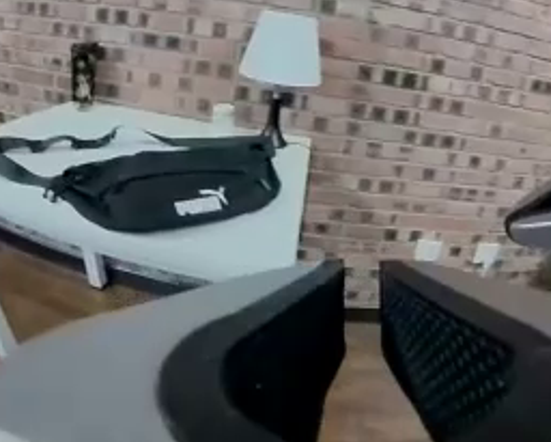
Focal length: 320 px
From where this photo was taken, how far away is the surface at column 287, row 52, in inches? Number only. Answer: 27.2
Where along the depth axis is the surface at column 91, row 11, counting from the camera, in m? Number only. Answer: 0.874
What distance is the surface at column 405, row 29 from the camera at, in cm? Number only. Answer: 76.1
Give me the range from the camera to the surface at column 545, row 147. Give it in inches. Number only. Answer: 34.9
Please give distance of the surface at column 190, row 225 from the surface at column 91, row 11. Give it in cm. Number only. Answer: 86.9
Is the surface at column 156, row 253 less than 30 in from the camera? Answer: Yes
